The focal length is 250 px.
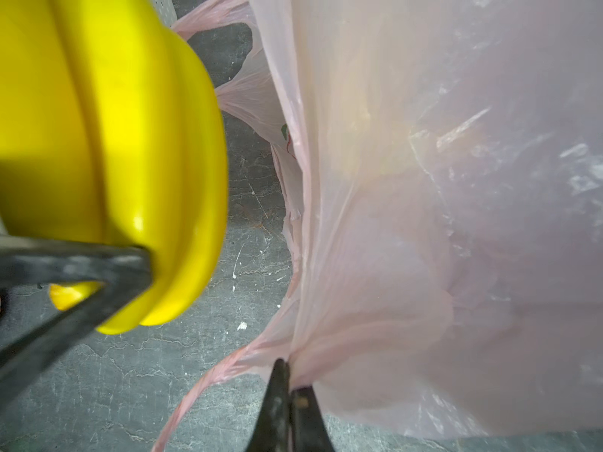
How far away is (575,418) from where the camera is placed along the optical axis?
7.20 inches

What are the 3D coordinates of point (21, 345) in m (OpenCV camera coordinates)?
(-0.078, 0.031, 0.068)

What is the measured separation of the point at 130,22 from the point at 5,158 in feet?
0.193

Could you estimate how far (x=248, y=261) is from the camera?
284 mm

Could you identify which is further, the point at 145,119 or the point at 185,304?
the point at 185,304

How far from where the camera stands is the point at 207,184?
11.6 centimetres

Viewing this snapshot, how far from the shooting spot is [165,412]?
26.6 cm

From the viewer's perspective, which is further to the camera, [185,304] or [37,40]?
[185,304]

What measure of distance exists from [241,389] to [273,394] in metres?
0.222

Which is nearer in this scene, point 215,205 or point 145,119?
point 145,119

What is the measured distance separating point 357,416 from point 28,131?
0.243m

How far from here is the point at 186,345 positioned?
0.277 metres

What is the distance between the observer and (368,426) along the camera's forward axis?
210 mm

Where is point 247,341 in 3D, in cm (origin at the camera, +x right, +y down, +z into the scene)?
(-5.7, 11.3, 26.5)

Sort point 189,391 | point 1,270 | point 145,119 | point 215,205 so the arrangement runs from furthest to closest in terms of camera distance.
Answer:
1. point 189,391
2. point 215,205
3. point 145,119
4. point 1,270

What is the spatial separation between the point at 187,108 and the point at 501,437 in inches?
11.42

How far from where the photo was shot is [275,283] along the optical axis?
273mm

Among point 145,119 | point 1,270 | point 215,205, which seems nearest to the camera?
point 1,270

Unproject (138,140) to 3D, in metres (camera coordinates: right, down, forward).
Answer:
(-0.057, -0.028, 0.087)

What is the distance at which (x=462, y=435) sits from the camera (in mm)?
193

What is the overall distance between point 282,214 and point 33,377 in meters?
0.230

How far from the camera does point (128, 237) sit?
0.089 metres

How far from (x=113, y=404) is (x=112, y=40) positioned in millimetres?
347
